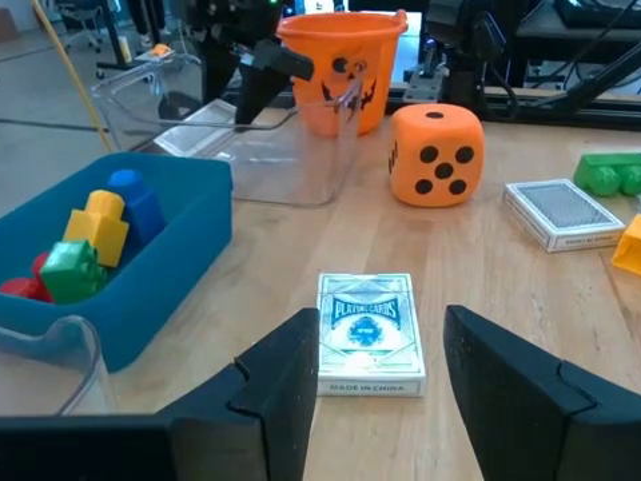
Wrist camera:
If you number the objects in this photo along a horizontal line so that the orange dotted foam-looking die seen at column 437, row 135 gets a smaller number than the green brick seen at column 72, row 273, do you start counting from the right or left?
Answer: Right
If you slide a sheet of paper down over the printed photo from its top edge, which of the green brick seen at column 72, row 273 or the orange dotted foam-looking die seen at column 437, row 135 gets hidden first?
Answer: The orange dotted foam-looking die
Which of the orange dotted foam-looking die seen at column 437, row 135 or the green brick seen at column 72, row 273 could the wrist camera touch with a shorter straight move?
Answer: The green brick
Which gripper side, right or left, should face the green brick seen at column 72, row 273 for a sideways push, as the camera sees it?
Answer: Left
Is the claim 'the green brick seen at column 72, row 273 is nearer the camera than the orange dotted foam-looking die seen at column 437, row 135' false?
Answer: No
